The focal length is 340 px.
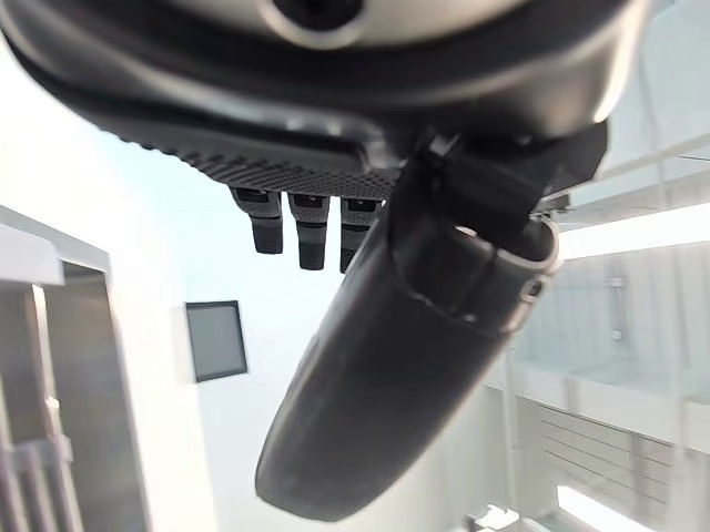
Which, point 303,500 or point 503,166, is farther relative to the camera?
point 303,500

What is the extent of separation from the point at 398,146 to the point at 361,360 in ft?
0.125

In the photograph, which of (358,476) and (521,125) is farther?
(358,476)

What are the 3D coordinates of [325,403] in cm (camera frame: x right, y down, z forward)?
(-0.9, 2.5, 6.8)

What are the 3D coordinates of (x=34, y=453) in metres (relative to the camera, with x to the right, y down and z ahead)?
(-0.310, 0.161, 0.305)

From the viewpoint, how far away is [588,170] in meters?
0.054

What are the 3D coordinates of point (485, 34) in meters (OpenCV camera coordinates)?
(0.014, -0.029, 0.040)

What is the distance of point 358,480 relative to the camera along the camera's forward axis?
0.253ft

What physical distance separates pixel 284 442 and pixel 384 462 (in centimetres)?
2.3

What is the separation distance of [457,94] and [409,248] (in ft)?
0.075

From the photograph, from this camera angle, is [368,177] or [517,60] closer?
[517,60]

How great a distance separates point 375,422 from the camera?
0.069 m

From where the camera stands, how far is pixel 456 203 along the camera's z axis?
0.055m

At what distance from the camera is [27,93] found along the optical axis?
0.320 m

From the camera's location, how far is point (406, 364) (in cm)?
6.2

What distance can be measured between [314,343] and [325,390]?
0.033 ft

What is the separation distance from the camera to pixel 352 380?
6.5 centimetres

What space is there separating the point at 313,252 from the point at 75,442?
37.3 cm

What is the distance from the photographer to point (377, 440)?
0.071 metres

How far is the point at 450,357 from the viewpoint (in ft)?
0.200
